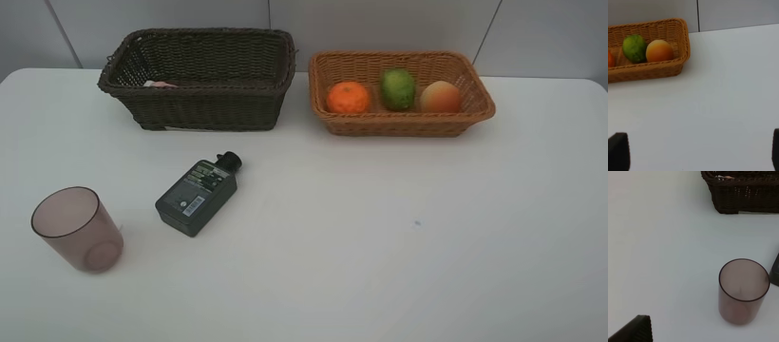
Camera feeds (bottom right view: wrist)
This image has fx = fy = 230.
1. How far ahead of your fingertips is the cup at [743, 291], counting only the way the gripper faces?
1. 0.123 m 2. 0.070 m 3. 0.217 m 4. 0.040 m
3.
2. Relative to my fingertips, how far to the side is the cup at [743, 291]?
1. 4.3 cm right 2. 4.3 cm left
1.
